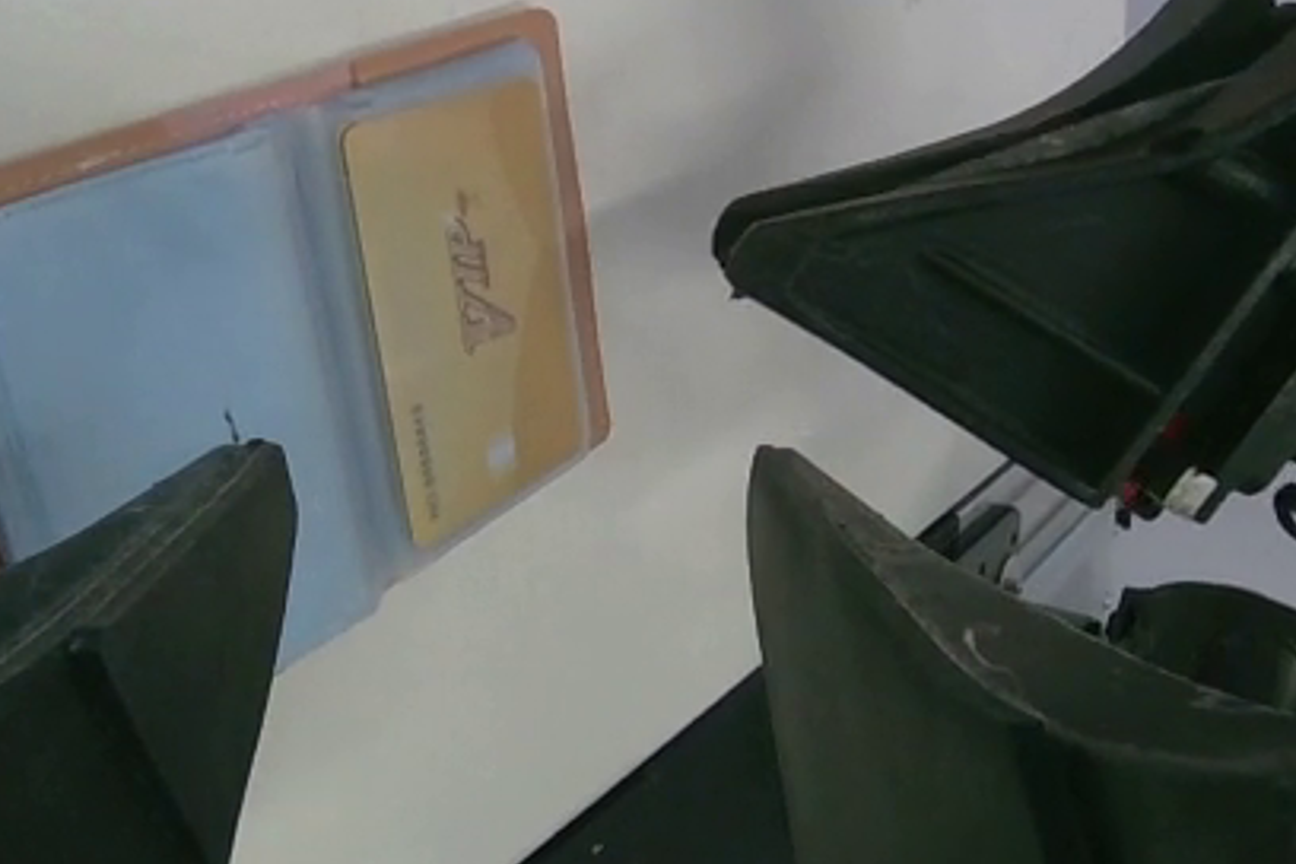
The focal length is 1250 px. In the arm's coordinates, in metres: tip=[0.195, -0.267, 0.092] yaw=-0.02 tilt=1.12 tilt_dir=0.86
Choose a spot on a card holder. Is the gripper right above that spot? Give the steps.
Card holder: at (131, 316)
Going straight down, the gripper lands at: (131, 383)
Offset right in the image ≈ 0.001 m
Offset up in the image ≈ 0.011 m
Image right, in the arm's axes = (cos(yaw), sin(yaw)) = (cos(-0.02), sin(-0.02)) = (1.000, -0.020)
Image up, in the arm's axes = (-sin(yaw), cos(yaw)) = (0.020, 1.000)
Move = offset right × image right + offset up × image up = 0.001 × (1.000, -0.020) + 0.011 × (0.020, 1.000) = (0.001, 0.011) m
New position = tip + move = (0.195, -0.267) + (0.001, 0.011) = (0.196, -0.256) m
Distance to move = √(0.001² + 0.011²) = 0.011 m
Lined up (within 0.02 m)? 0.011 < 0.02, so yes
